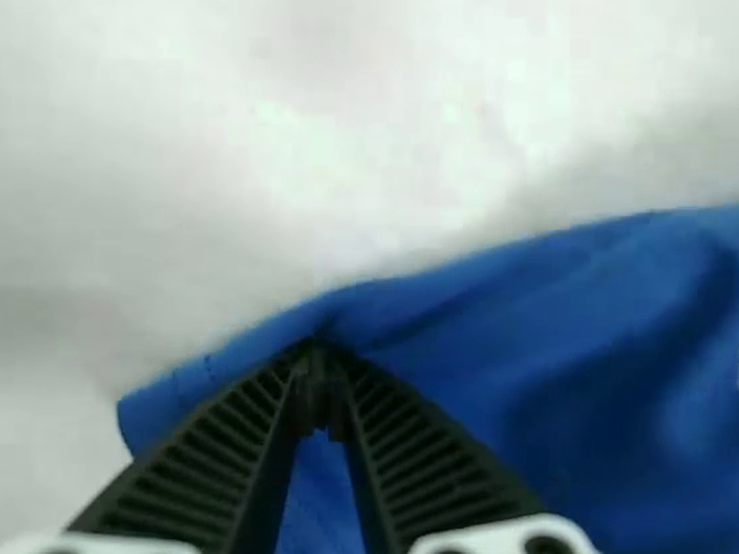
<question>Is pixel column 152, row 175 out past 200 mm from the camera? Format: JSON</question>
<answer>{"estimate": false}</answer>
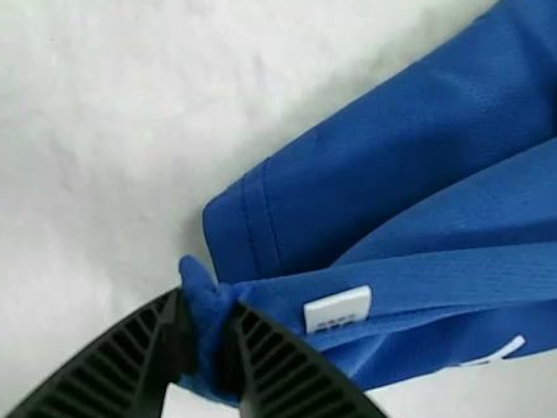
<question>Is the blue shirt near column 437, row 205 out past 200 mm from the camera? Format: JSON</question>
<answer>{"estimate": false}</answer>
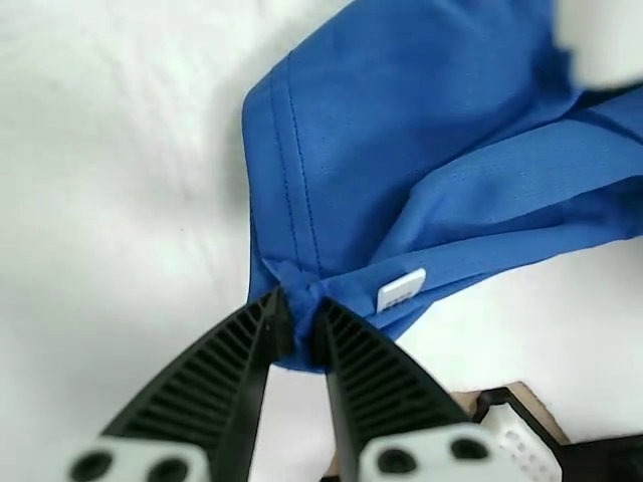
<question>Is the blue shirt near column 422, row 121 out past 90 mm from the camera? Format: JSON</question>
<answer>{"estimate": true}</answer>
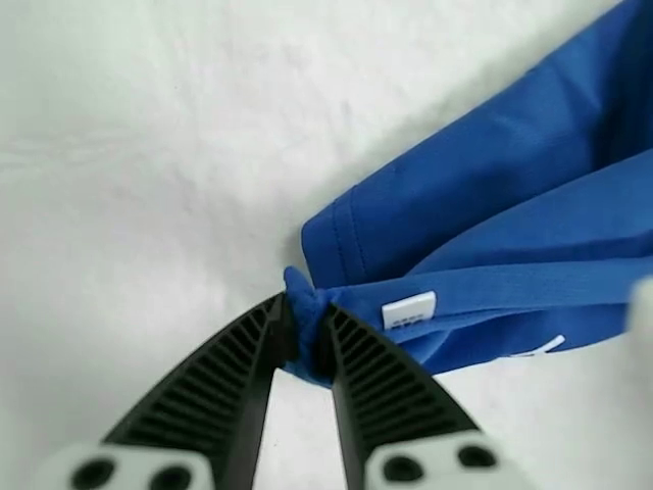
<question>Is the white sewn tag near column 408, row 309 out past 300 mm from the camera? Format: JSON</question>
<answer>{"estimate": false}</answer>
